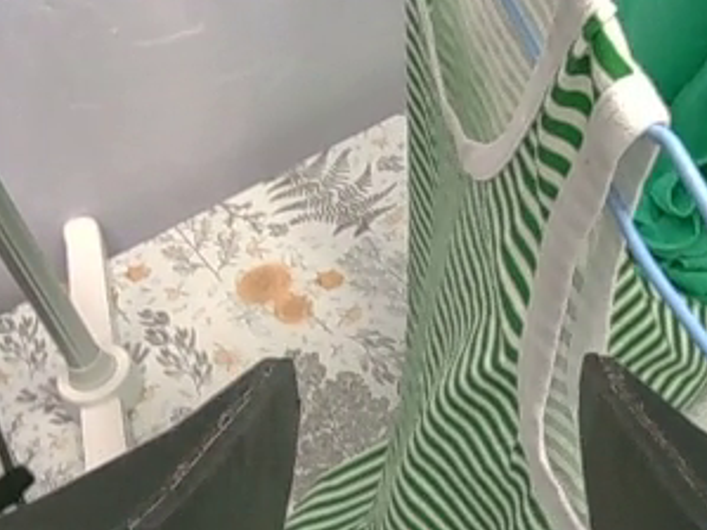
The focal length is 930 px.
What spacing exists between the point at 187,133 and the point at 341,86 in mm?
155

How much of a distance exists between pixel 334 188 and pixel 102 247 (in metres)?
0.207

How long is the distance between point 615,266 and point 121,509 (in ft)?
0.556

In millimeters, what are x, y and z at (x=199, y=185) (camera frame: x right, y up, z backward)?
(-142, 74, -889)

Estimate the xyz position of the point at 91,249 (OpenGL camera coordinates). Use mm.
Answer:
(-222, 13, -817)

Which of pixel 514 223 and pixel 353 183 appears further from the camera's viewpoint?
pixel 353 183

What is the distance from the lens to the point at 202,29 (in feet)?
2.635

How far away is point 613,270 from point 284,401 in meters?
0.123

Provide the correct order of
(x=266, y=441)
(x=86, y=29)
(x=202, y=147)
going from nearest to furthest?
(x=266, y=441)
(x=86, y=29)
(x=202, y=147)

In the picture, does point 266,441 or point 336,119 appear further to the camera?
point 336,119

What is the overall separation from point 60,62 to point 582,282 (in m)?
0.626

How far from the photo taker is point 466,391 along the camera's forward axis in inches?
12.05

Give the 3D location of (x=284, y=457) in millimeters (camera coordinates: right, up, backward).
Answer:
(-10, -28, -138)

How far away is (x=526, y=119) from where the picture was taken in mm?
245

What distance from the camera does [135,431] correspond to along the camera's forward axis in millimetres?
697

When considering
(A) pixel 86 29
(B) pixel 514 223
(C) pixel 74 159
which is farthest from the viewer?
(C) pixel 74 159

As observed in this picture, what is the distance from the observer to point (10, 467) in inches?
27.65

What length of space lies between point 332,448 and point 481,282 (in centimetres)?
37.4

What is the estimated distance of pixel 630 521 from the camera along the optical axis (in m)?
0.107

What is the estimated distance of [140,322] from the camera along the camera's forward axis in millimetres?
774

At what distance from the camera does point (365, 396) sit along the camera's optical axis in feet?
2.213

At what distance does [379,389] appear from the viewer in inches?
26.64

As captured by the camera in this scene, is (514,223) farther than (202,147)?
No
